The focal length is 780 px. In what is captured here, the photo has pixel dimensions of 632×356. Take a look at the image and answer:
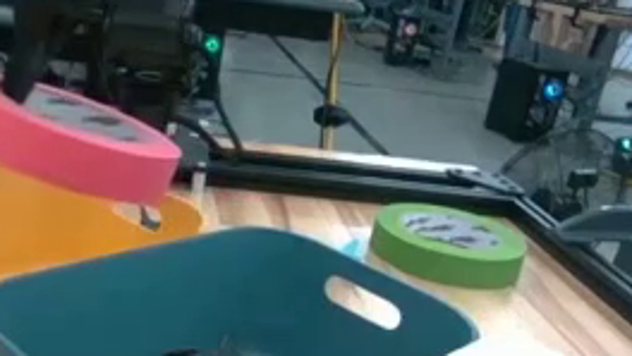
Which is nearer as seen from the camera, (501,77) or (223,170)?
(223,170)

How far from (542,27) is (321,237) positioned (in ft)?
15.115

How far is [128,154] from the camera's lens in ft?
1.176

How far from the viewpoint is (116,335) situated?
37.7 centimetres

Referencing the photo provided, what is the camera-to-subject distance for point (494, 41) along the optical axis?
5.819 m

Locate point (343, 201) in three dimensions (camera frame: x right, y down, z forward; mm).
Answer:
(23, 24, 769)

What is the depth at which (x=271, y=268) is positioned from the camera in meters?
0.441

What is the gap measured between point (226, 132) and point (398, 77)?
494.1cm

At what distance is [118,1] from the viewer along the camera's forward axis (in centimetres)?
35.9

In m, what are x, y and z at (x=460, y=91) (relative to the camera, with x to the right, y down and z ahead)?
(0.933, -0.568, 5.663)

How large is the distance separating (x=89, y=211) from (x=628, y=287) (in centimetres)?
40.2

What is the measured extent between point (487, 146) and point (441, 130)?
327 millimetres

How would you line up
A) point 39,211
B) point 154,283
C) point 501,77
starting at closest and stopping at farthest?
point 154,283 → point 39,211 → point 501,77

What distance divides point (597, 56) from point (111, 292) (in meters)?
4.714

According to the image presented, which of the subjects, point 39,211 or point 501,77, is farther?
point 501,77

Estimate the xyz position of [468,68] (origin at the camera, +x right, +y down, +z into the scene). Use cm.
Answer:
(102.9, -76.7, 597.7)

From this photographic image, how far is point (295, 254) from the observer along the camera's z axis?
437 millimetres

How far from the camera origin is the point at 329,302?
42.8 cm

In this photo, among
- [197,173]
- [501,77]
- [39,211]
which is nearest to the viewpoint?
[39,211]

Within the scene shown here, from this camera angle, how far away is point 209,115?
0.774 m

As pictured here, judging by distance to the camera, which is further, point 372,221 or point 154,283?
point 372,221

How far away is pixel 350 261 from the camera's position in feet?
1.377

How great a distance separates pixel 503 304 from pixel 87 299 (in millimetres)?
348
